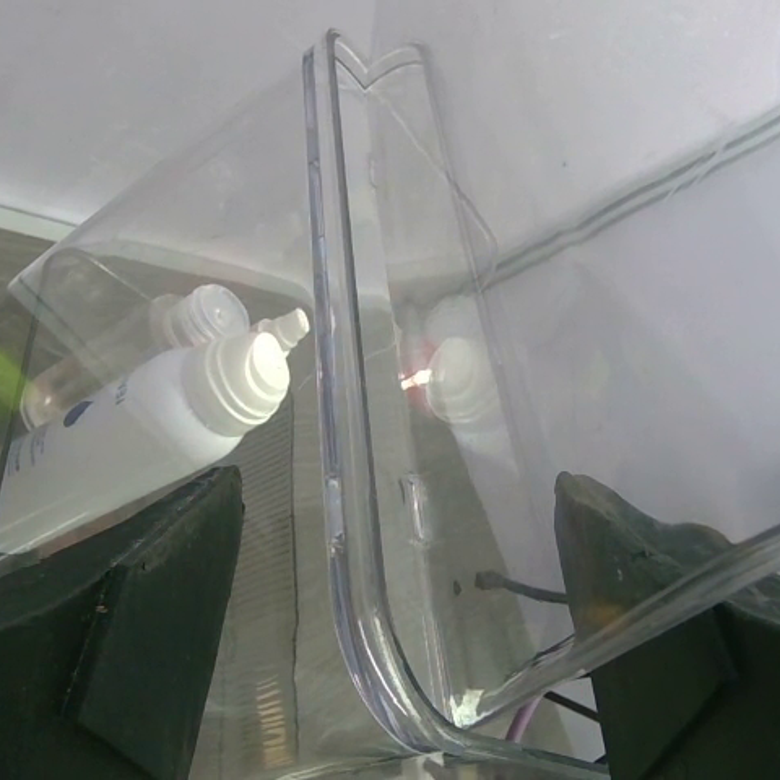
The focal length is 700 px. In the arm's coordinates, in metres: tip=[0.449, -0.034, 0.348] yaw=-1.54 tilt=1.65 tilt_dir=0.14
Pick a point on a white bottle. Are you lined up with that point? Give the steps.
White bottle: at (169, 418)
Where the gripper would land if lowered straight down: left of the picture
Offset right in the picture ≈ -0.003 m
Offset up in the picture ≈ 0.076 m
Picture right, in the arm's axes = (cos(yaw), sin(yaw)) = (cos(-1.54), sin(-1.54)) = (0.031, -1.000)
Picture up, in the arm's axes = (-sin(yaw), cos(yaw)) = (1.000, 0.031)
Move = offset right × picture right + offset up × picture up = -0.003 × (0.031, -1.000) + 0.076 × (1.000, 0.031) = (0.076, 0.005) m
New position = tip + move = (0.449, -0.034) + (0.076, 0.005) = (0.525, -0.029) m
Length of the move = √(0.076² + 0.005²) = 0.076 m
Lined up (within 0.02 m)? 0.076 ≥ 0.02, so no
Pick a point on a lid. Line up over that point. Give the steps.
Lid: at (236, 377)
Where the gripper would land if lowered straight down: left of the picture
Offset right in the picture ≈ 0.002 m
Offset up in the picture ≈ 0.082 m
Picture right, in the arm's axes = (cos(yaw), sin(yaw)) = (cos(-1.54), sin(-1.54)) = (0.031, -1.000)
Picture up, in the arm's axes = (-sin(yaw), cos(yaw)) = (1.000, 0.031)
Move = offset right × picture right + offset up × picture up = 0.002 × (0.031, -1.000) + 0.082 × (1.000, 0.031) = (0.082, 0.001) m
New position = tip + move = (0.449, -0.034) + (0.082, 0.001) = (0.531, -0.033) m
Length of the move = √(0.082² + 0.001²) = 0.082 m
Lined up to begin with (within 0.02 m)? 0.082 ≥ 0.02, so no
